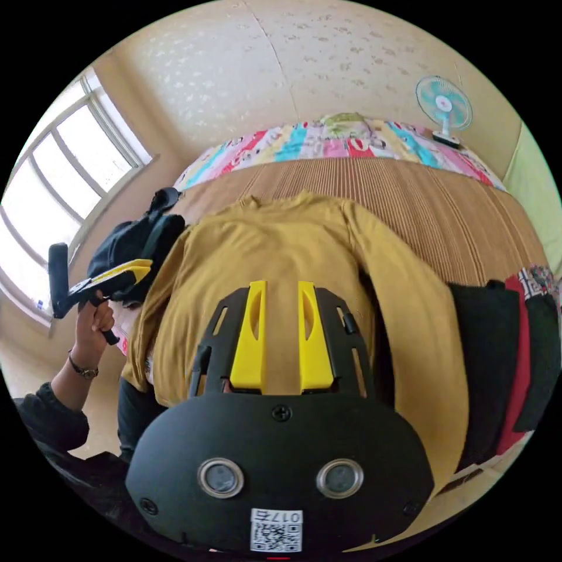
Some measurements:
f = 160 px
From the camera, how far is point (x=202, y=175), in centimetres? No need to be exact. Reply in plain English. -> Relative to the camera, point (x=202, y=175) sits at a depth of 88 centimetres.
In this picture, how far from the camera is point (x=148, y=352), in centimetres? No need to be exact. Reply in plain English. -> Measured from the camera, point (x=148, y=352) is 36 centimetres away.
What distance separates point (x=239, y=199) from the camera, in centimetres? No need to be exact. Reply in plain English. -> The estimated depth of point (x=239, y=199) from the camera is 57 centimetres.
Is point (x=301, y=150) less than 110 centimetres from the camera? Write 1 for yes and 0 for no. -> 1
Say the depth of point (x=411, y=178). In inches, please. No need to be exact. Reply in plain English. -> Seen from the camera, point (x=411, y=178) lies at a depth of 16 inches.
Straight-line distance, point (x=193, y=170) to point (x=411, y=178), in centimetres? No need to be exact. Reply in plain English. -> From point (x=193, y=170) to point (x=411, y=178) it is 145 centimetres.
